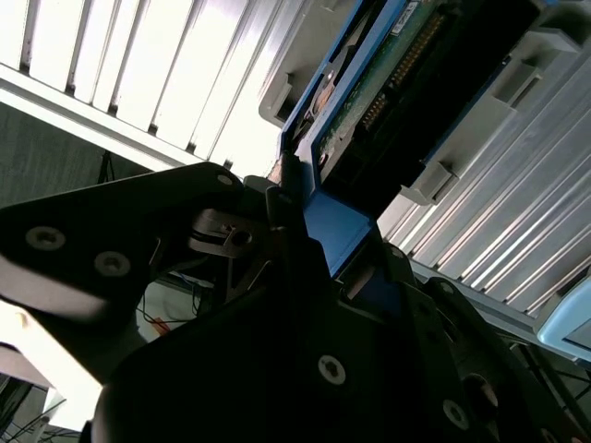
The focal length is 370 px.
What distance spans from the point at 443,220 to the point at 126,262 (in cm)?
39.3

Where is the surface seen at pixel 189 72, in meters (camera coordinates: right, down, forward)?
(-0.094, -0.133, 0.328)

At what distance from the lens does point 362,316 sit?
8.5cm

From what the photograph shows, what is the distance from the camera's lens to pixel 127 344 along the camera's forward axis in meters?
0.068

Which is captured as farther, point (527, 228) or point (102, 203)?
point (527, 228)

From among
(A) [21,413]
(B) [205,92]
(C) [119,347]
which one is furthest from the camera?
(A) [21,413]

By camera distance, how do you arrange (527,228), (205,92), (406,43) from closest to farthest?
1. (406,43)
2. (205,92)
3. (527,228)

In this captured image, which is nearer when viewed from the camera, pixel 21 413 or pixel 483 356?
pixel 483 356

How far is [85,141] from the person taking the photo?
1.176 metres

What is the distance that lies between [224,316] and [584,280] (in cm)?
48.7

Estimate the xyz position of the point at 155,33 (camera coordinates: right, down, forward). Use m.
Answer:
(-0.119, -0.160, 0.311)

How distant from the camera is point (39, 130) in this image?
1.156 m

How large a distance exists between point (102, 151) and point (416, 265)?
111.6 cm

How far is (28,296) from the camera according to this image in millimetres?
66

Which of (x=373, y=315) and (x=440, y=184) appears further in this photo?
(x=440, y=184)

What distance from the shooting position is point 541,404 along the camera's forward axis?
0.289 feet

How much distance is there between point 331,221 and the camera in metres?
0.134

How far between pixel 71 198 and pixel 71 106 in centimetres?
32.2

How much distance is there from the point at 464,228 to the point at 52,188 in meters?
1.353

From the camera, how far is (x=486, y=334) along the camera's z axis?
105 mm

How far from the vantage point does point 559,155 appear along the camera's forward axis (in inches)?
14.63

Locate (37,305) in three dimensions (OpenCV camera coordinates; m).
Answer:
(-0.047, 0.016, 0.067)

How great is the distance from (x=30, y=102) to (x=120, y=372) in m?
0.380
